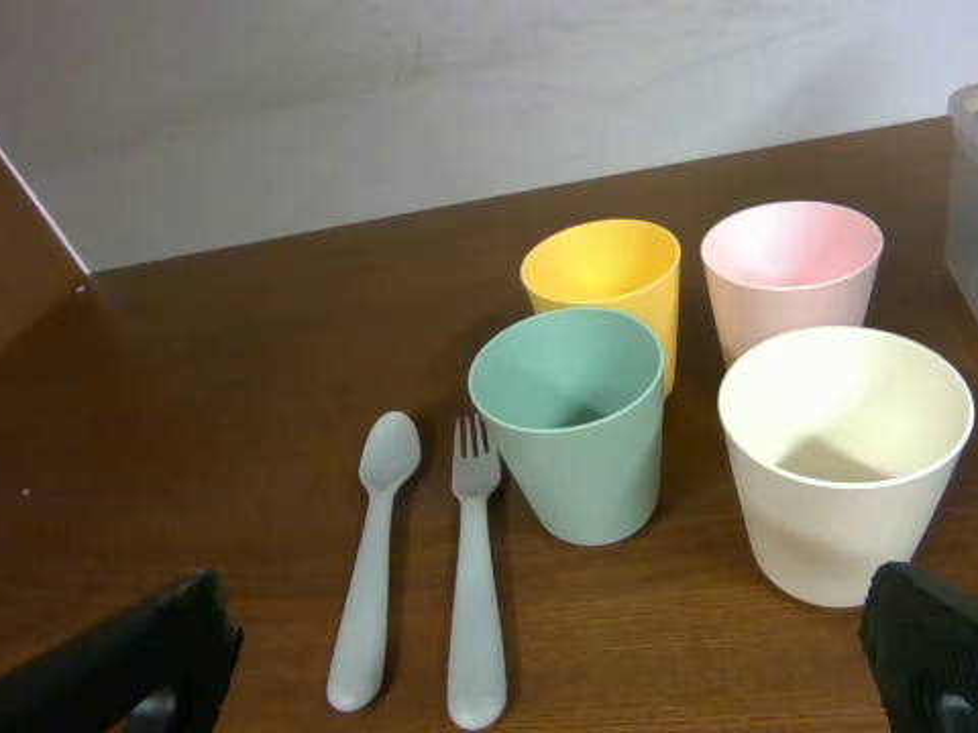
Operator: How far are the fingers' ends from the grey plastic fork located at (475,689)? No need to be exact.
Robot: 17 cm
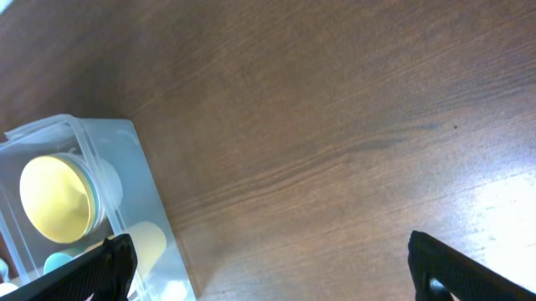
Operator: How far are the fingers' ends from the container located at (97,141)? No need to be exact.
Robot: 29 cm
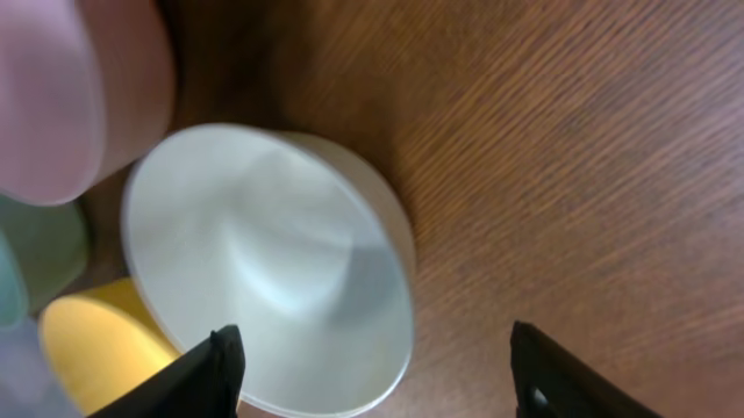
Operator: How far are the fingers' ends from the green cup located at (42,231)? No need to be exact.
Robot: 22 cm
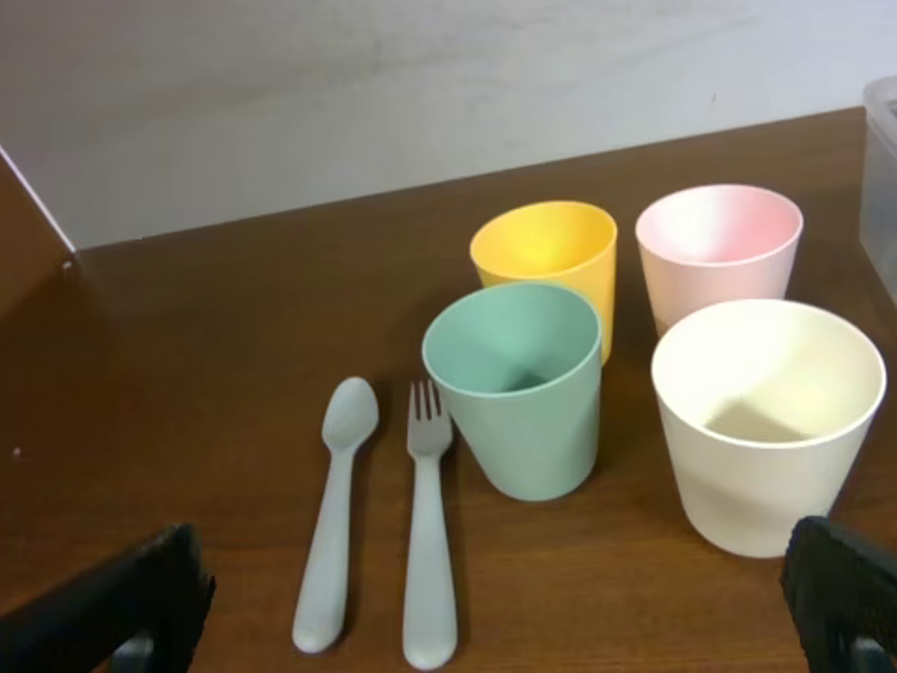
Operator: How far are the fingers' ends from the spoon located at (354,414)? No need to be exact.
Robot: 28 cm
